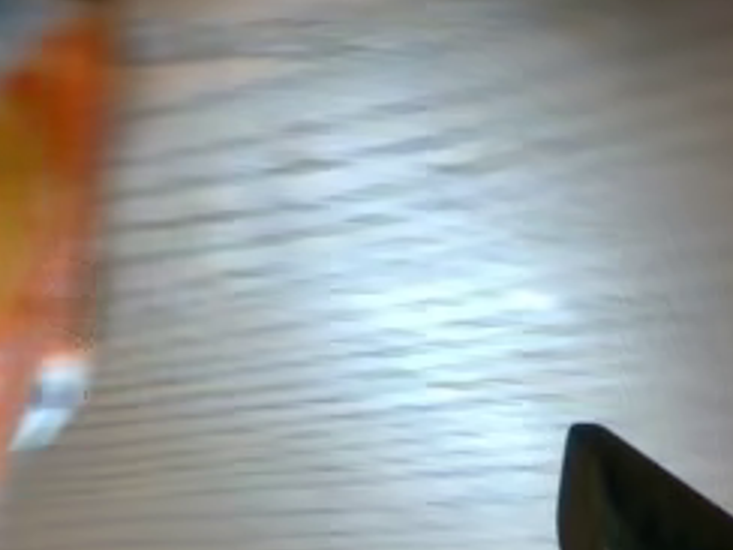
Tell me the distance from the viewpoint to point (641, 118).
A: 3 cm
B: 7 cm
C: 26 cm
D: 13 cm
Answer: D
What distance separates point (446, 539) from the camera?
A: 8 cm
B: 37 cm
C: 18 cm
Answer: C
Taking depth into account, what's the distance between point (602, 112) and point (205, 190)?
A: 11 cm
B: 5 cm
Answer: B
